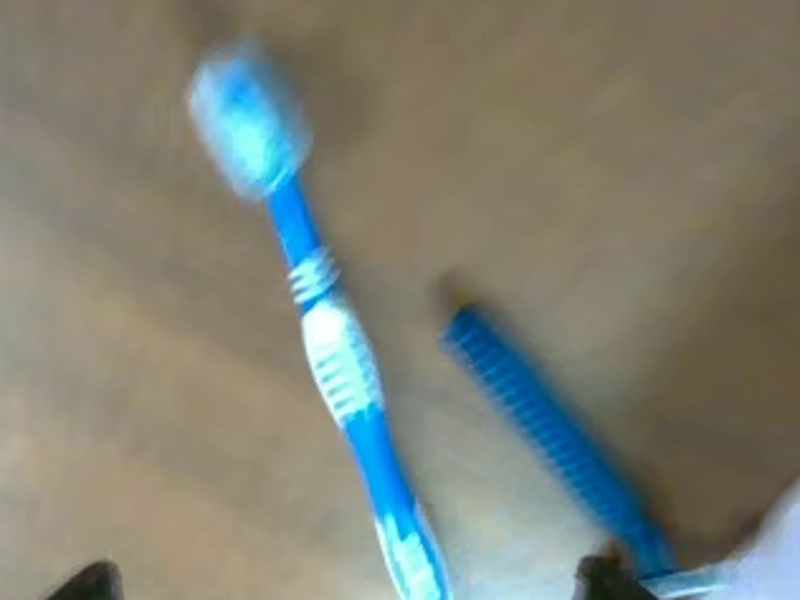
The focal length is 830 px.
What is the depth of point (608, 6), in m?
0.23
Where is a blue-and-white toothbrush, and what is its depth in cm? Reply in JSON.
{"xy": [249, 120], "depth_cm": 22.3}
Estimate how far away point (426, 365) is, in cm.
25.3
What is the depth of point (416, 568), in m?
0.26
